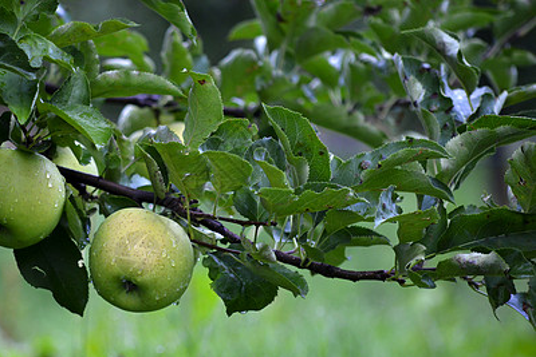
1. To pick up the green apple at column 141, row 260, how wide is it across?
Somewhere near 7.0 cm.
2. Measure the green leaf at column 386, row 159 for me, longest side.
It comes to about 7.4 cm.
